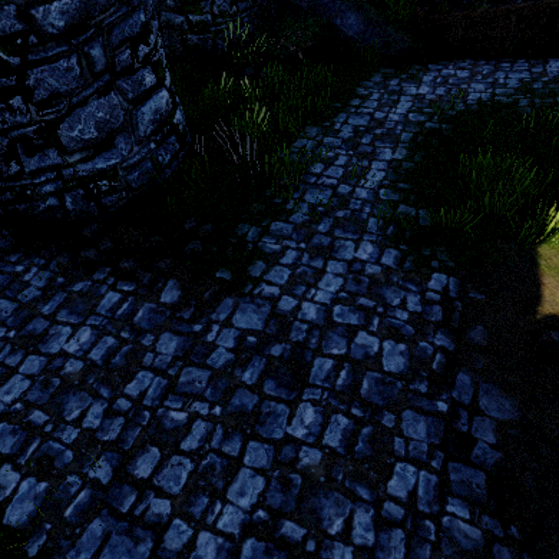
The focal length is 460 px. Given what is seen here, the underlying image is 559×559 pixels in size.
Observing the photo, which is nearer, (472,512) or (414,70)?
(472,512)

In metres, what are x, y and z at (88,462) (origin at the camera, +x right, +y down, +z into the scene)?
(-1.85, 1.76, 4.27)

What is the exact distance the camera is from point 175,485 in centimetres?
412

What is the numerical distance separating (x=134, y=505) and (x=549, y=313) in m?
5.12

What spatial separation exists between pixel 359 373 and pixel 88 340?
3.13 meters

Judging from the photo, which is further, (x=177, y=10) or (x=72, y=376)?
(x=177, y=10)

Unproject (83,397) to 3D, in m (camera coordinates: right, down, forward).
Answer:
(-2.10, 1.27, 4.74)

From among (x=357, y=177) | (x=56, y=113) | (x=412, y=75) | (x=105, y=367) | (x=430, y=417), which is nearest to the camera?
(x=430, y=417)

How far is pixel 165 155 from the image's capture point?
770 centimetres

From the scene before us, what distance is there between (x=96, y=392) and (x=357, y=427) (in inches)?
108

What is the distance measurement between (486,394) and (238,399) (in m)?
2.58

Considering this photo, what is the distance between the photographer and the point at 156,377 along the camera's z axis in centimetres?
495

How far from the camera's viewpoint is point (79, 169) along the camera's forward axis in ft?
21.3

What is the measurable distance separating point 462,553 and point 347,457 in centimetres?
111

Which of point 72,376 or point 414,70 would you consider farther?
point 414,70

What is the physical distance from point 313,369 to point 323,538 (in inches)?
65.6

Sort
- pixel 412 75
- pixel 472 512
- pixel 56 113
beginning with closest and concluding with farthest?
pixel 472 512, pixel 56 113, pixel 412 75

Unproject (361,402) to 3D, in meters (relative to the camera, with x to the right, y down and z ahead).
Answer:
(0.81, 1.24, 4.73)

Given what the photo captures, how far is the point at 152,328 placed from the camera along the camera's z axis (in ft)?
17.7

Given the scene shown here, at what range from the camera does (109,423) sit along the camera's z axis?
4.56 metres

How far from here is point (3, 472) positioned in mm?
4167

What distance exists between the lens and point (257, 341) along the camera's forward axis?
522 centimetres

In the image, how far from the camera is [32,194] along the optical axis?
645 cm
